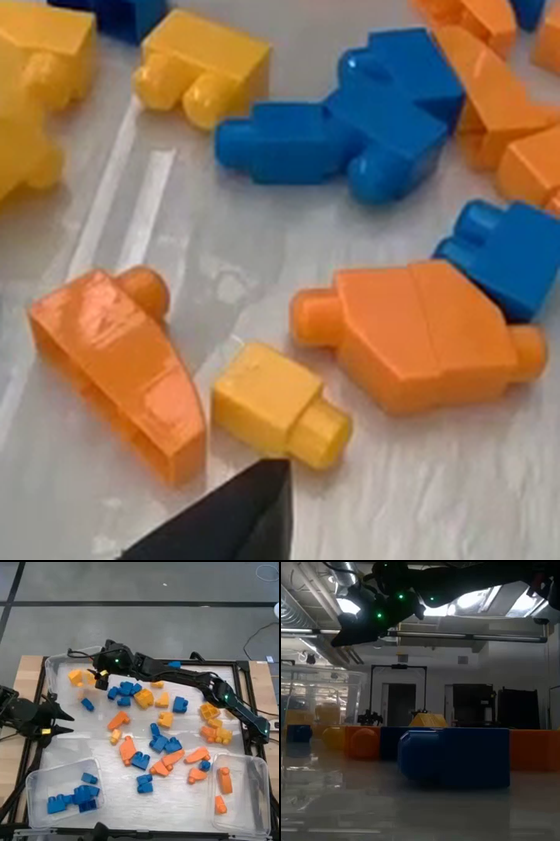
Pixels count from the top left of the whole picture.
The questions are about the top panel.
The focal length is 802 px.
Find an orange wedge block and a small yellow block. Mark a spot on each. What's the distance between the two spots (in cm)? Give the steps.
Orange wedge block: pixel (119, 373), depth ≈ 32.7 cm
Small yellow block: pixel (277, 403), depth ≈ 33.0 cm
Difference across the image ≈ 6.5 cm
Depth difference = 33.0 - 32.7 = 0.3 cm
Straight-line distance = √(difference across the image² + depth difference²) = √(6.5² + 0.3²) = 6.5 cm
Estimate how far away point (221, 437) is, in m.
0.35
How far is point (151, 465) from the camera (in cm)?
33.6
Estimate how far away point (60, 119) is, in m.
0.45
